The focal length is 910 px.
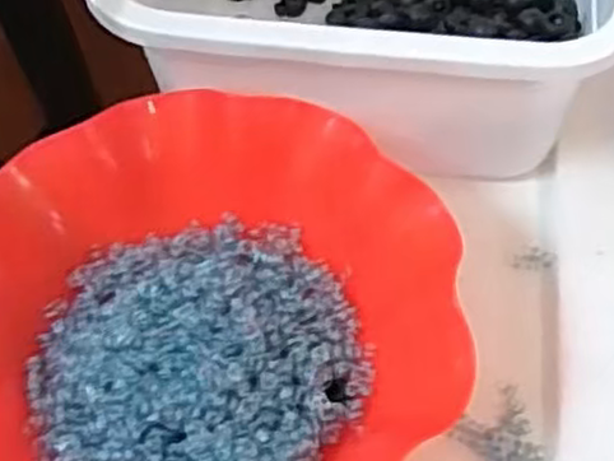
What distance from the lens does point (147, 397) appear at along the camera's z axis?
1.281 ft

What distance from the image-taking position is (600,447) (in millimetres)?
401

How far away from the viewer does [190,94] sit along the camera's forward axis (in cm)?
44.0

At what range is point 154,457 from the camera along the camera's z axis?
1.267ft

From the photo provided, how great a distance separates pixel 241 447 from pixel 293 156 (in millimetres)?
143

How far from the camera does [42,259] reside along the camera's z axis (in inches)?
17.44

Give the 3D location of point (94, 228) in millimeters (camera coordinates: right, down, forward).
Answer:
(-104, -1, 458)

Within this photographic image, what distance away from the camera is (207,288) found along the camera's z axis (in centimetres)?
42.3

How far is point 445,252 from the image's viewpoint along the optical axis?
1.341ft

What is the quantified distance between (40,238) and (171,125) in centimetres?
8.1

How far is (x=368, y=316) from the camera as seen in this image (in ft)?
1.42

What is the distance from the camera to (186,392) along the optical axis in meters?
0.39

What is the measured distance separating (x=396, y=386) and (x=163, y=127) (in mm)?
165

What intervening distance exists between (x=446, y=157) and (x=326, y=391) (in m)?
0.13

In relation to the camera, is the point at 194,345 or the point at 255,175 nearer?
the point at 194,345

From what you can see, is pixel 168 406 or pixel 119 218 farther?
pixel 119 218

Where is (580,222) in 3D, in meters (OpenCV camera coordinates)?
(0.142, -0.004, 0.462)

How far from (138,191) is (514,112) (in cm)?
18.8

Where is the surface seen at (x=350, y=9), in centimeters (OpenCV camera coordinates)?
(2.6, -13.1, 53.4)

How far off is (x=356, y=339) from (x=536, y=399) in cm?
9.0

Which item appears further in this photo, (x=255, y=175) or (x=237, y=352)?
(x=255, y=175)
